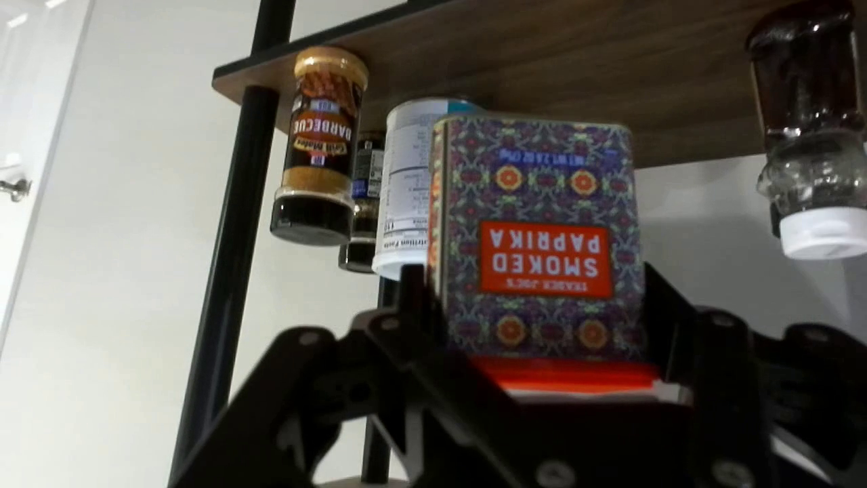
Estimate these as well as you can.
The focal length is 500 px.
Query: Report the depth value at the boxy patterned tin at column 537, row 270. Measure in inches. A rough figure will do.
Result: About 5 in from the camera.
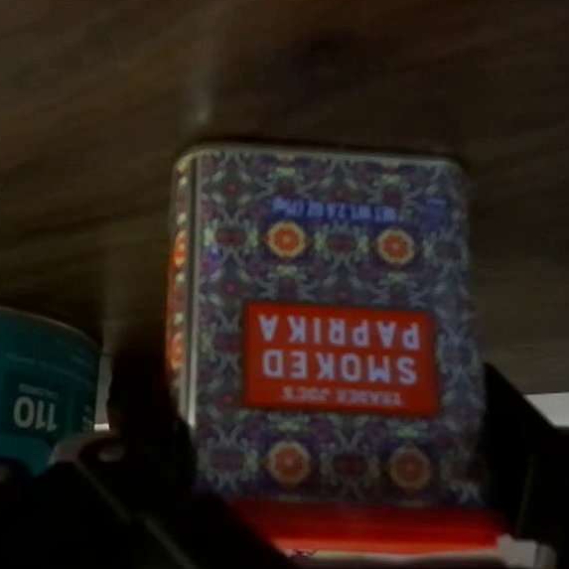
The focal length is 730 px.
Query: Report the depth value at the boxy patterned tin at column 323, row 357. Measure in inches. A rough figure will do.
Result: About 5 in from the camera.
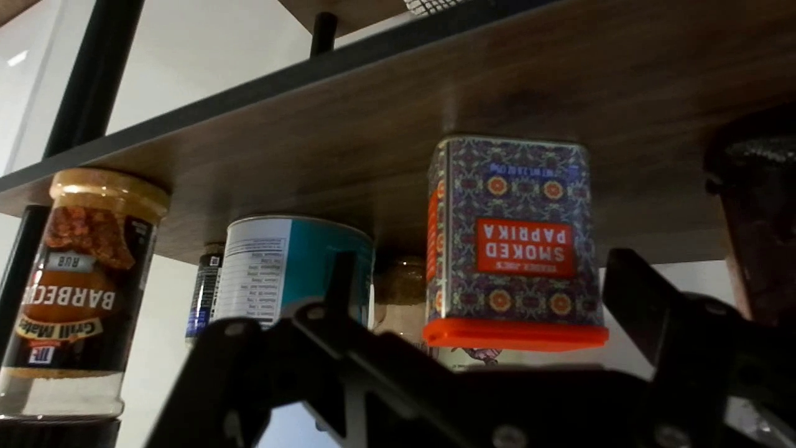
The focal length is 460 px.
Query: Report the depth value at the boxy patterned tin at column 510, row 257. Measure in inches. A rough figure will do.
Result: About 6 in from the camera.
